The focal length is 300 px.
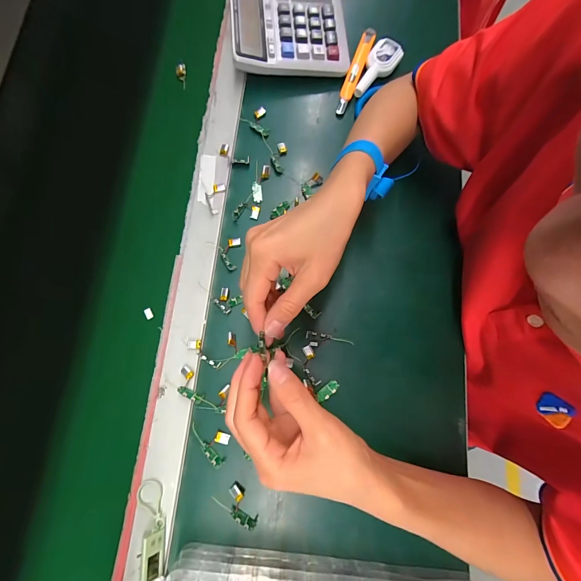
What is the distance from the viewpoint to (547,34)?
0.204 metres

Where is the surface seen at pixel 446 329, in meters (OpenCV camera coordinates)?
(0.182, 0.045, 0.349)

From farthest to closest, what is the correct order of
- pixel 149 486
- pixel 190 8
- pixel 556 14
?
pixel 190 8 > pixel 149 486 > pixel 556 14

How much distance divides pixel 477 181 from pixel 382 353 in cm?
20.1

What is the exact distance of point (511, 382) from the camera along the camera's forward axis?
11.46 inches

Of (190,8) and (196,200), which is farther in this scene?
(190,8)

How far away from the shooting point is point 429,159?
13.66 inches

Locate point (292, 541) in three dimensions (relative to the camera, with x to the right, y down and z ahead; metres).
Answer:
(0.002, 0.261, 0.312)

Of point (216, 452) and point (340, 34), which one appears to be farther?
point (340, 34)

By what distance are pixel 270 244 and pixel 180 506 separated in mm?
287

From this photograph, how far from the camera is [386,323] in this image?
35.5 cm

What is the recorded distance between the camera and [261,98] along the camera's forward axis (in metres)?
0.406

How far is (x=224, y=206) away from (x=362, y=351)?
0.243 m

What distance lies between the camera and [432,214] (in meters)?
0.361

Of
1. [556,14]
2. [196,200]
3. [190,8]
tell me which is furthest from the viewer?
[190,8]

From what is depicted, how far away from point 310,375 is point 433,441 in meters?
0.149

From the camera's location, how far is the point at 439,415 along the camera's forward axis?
1.091 feet

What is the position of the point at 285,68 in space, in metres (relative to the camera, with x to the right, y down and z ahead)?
(-0.006, -0.288, 0.391)

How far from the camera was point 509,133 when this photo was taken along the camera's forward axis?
24.8 centimetres

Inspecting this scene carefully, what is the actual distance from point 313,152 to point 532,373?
34.2 cm

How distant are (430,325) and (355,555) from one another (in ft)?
0.833

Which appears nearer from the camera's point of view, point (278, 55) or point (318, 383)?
point (318, 383)

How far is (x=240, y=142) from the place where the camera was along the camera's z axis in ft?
1.298
